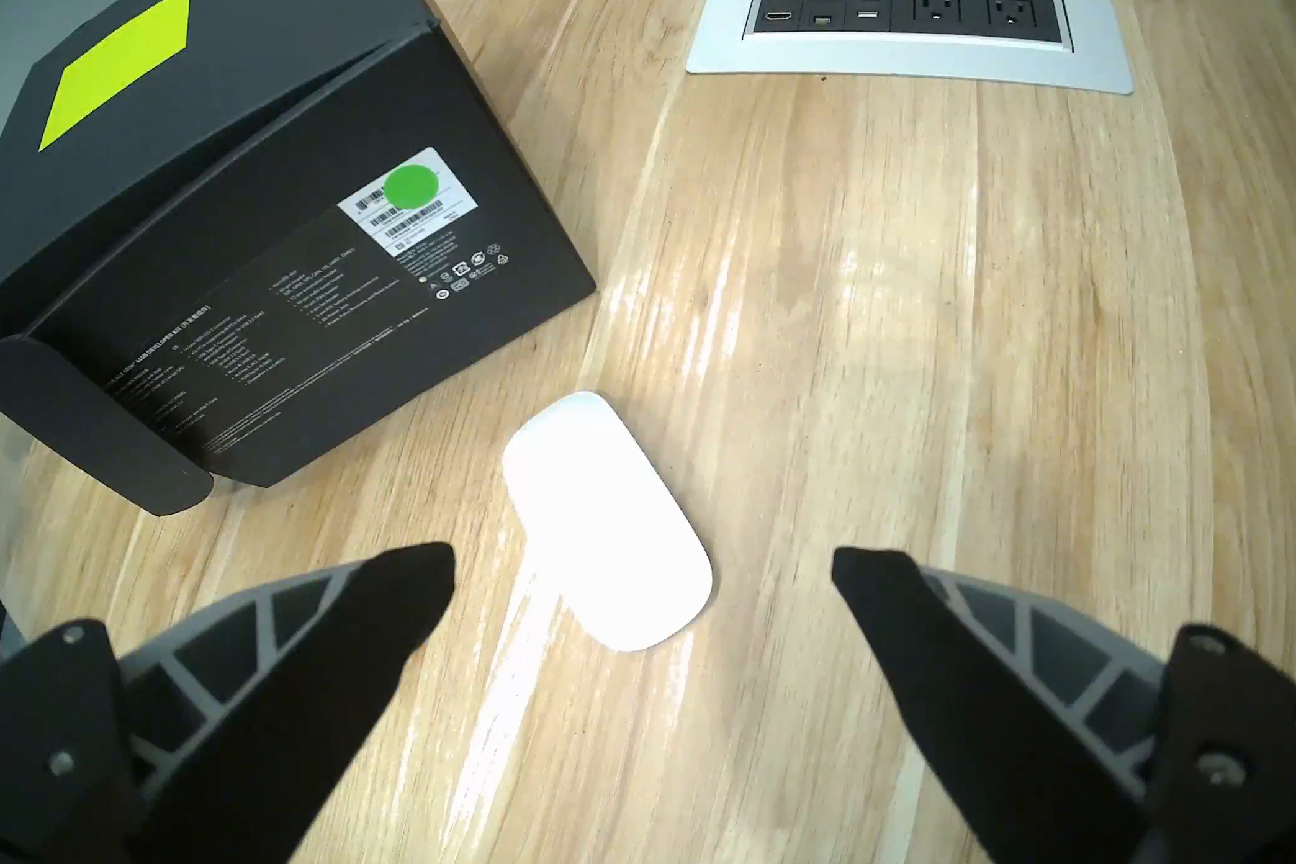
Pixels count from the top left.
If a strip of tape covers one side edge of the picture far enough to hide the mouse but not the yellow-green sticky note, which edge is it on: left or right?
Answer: right
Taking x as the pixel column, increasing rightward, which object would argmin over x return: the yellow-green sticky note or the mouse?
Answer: the yellow-green sticky note
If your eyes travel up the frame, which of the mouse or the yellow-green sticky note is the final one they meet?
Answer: the yellow-green sticky note
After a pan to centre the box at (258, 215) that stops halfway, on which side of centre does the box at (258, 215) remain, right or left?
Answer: left
